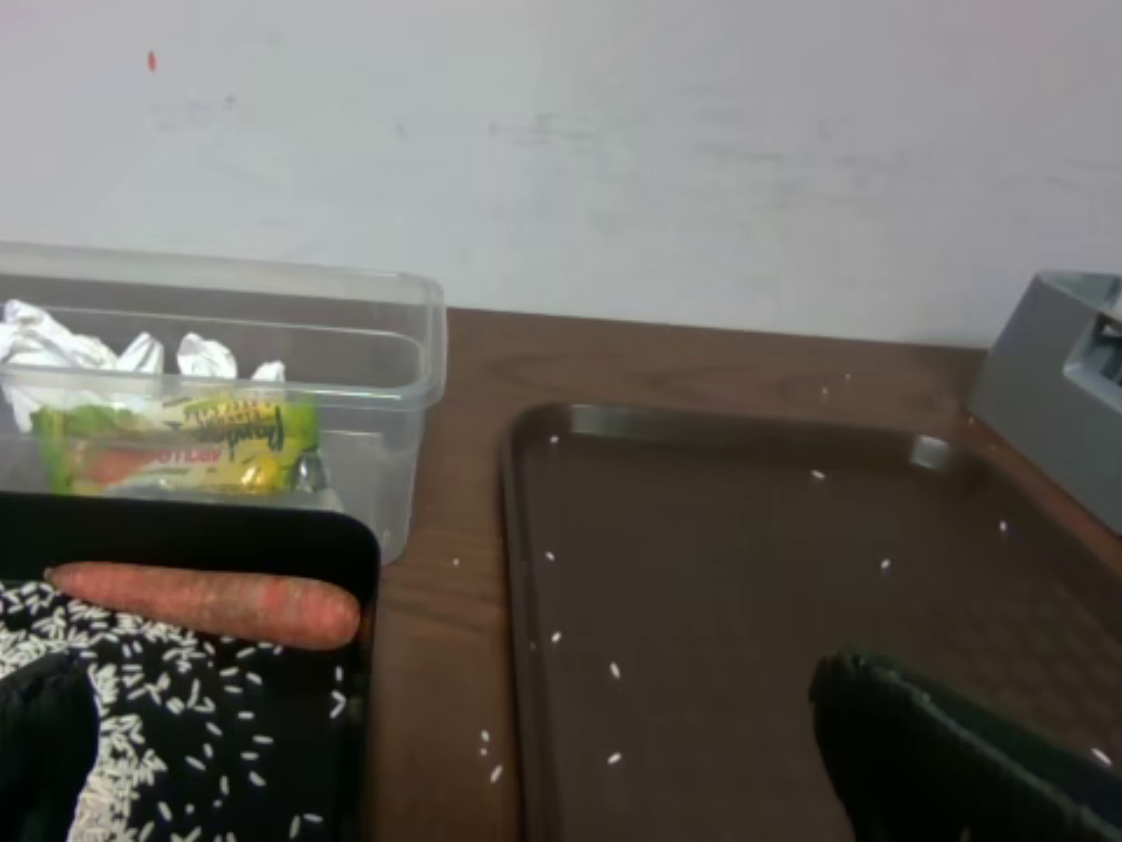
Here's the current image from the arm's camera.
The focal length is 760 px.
How long is the orange carrot stick from one end to the other?
(A) 5.3 inches
(B) 2.5 inches
(C) 11.2 inches
(D) 1.2 inches
A

Camera-to-orange carrot stick range?
(A) 21.4 inches
(B) 11.7 inches
B

Please work out how wide the orange carrot stick is.
(A) 0.9 inches
(B) 1.9 inches
A

Distance of the yellow-green wrapper from the lens?
(A) 12.8 inches
(B) 19.6 inches
A

what is distance between the orange carrot stick at (202, 602) and the yellow-green wrapper at (174, 440)
(A) 2.8 inches
(B) 1.6 inches
A

